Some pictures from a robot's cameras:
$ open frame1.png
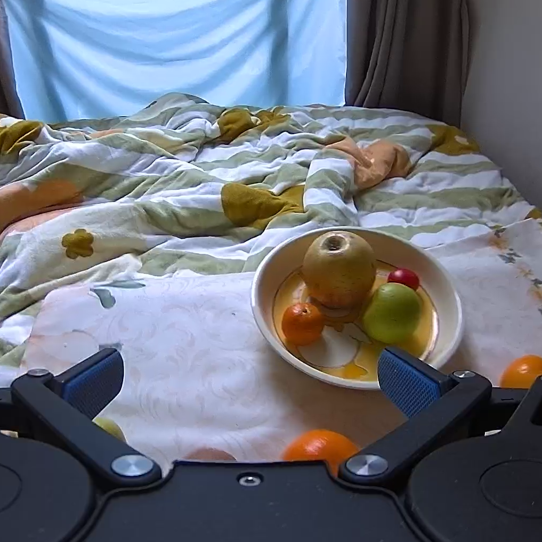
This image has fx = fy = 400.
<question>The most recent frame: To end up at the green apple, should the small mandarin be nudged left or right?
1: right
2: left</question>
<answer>1</answer>
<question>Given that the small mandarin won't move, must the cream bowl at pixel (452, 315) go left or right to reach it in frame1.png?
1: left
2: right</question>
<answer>1</answer>
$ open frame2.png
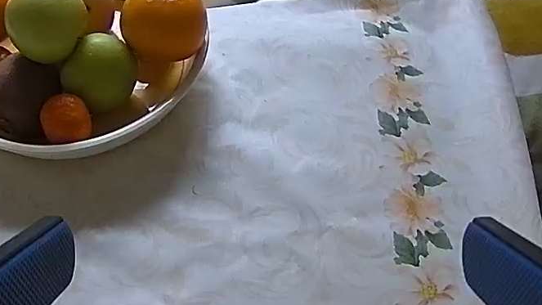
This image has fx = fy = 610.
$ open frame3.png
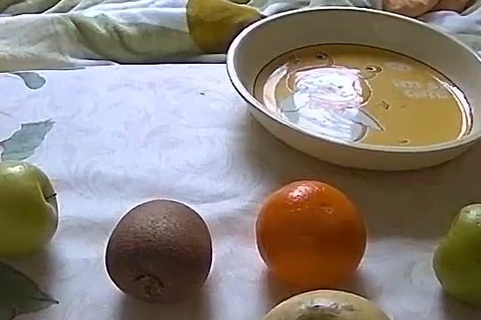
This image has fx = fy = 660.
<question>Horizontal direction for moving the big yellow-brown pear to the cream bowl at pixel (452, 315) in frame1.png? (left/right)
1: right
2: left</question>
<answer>1</answer>
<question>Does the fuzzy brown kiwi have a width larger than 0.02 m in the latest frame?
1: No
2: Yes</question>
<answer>2</answer>
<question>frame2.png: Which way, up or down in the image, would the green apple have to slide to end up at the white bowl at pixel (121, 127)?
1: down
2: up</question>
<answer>1</answer>
